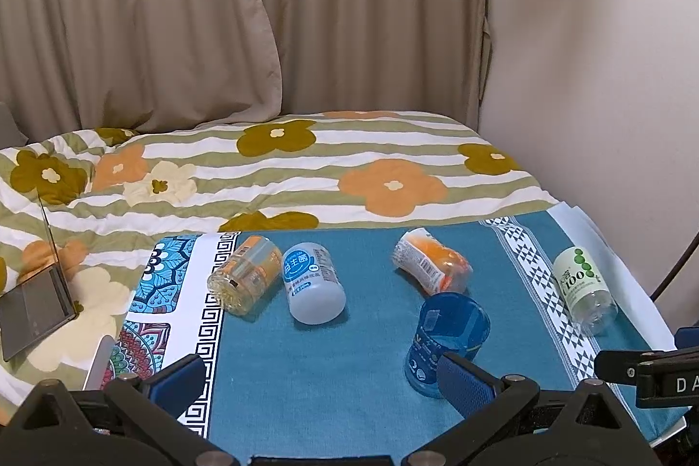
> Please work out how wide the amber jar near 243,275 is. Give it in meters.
Best guess: 0.058 meters.
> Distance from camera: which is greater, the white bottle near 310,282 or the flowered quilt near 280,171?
The flowered quilt, by depth.
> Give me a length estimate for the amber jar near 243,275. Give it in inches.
3.6 inches end to end.
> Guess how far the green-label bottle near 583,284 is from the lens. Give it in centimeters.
Around 35.6 centimeters.
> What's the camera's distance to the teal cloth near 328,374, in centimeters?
About 35.7 centimeters from the camera.
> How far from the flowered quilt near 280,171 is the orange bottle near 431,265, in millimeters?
Roughly 717 millimeters in a straight line.
